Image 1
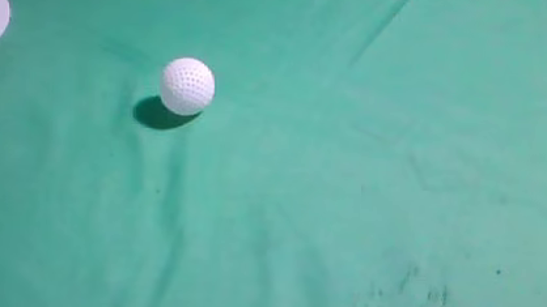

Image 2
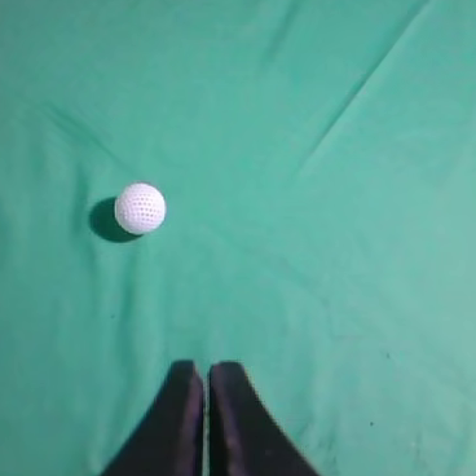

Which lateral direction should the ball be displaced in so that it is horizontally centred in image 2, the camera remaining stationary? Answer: right
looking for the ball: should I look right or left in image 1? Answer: left
